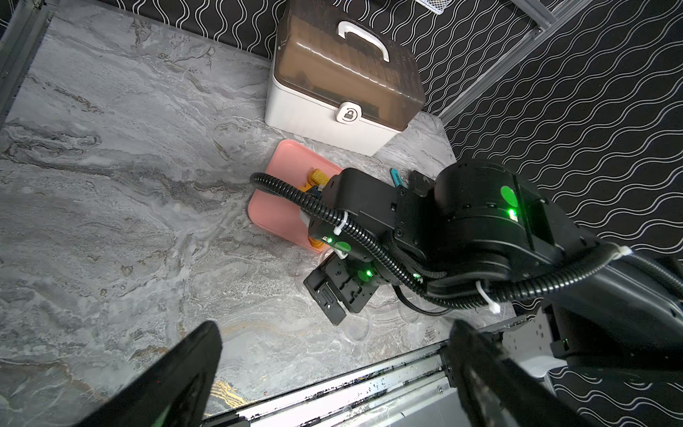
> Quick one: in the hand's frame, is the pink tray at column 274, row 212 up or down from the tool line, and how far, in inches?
down: 5.7 in
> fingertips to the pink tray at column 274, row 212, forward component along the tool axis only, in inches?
14.0 in
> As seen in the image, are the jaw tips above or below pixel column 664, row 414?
above
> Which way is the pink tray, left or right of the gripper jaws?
left
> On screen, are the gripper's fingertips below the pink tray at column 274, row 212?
yes
